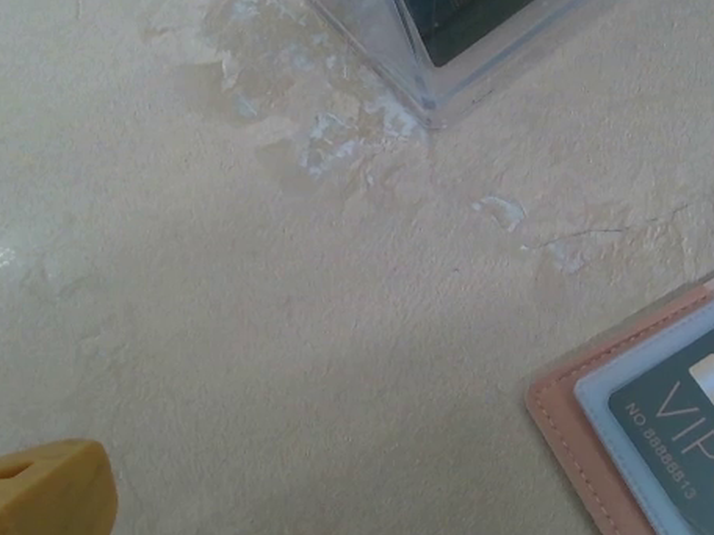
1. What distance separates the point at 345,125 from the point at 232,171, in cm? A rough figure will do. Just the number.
4
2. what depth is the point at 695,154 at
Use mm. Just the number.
172
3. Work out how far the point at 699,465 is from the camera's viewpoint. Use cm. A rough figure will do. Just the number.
14
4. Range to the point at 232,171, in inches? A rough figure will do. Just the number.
8
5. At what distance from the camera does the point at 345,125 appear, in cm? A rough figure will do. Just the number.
19
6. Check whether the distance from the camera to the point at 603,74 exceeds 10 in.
no
